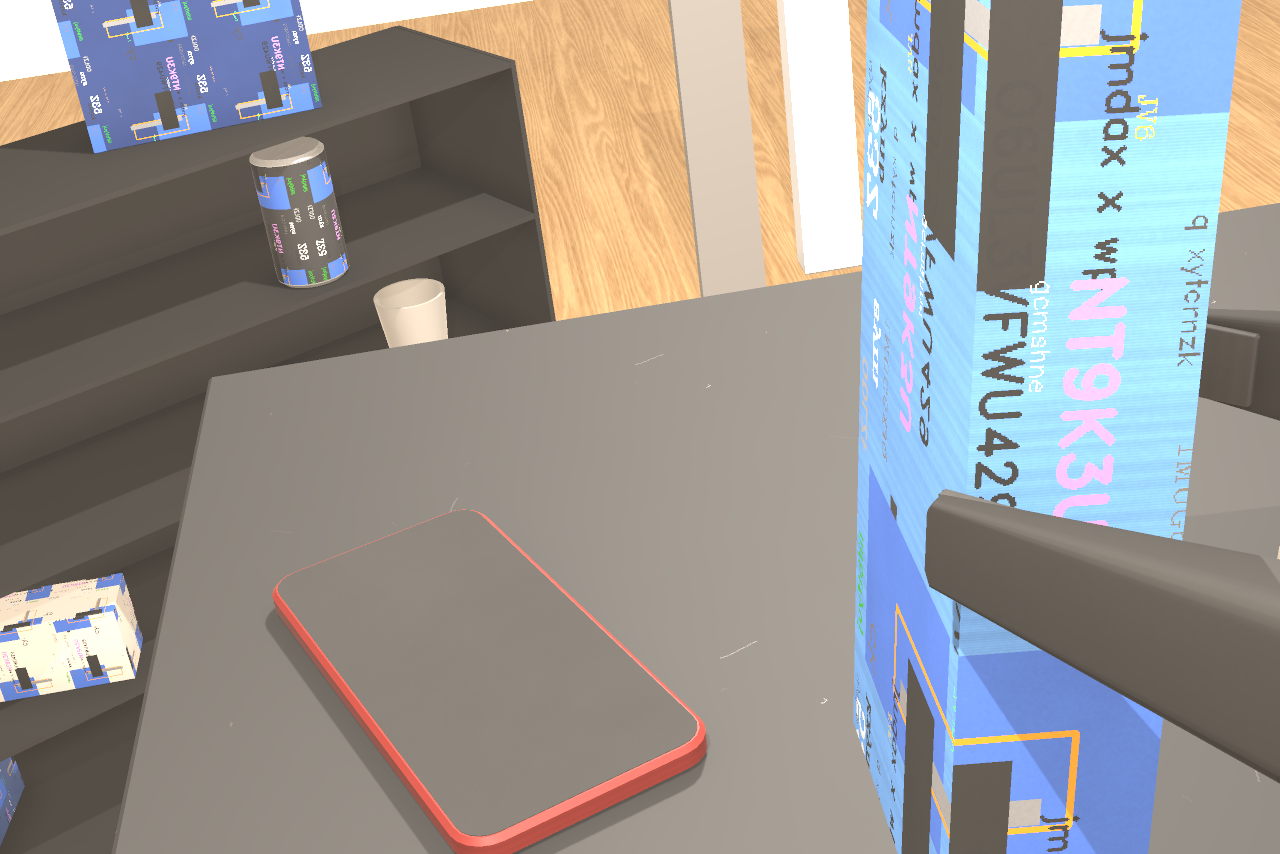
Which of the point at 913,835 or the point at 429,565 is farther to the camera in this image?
the point at 429,565

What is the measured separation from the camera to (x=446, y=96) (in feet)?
5.580

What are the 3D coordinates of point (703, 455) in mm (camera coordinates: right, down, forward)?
(22, 10, 606)

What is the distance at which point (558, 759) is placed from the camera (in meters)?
0.457

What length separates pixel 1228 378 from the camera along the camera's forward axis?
1.057 ft

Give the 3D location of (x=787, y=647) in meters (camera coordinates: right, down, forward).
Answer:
(0.043, 0.064, 0.502)

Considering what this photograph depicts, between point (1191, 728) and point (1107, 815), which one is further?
point (1107, 815)

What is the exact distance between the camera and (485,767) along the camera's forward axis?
0.458m

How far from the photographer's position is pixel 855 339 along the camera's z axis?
26.41 inches

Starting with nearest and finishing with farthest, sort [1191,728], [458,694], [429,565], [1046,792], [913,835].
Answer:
1. [1191,728]
2. [1046,792]
3. [913,835]
4. [458,694]
5. [429,565]

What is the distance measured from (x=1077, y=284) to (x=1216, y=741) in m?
0.067

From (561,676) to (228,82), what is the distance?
3.666 feet

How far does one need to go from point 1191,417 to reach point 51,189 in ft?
4.262

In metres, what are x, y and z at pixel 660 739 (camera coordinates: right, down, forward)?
(0.005, 0.083, 0.460)

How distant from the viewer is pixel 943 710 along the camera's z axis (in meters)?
0.290

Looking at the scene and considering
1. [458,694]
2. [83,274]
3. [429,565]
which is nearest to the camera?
[458,694]

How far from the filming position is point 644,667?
48.9 centimetres

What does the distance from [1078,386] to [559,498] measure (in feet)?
1.141

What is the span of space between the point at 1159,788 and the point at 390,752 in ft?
0.661

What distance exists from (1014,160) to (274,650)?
13.77 inches

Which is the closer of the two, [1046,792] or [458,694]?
[1046,792]

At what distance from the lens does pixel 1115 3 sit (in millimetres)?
234

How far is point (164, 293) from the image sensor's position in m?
1.583
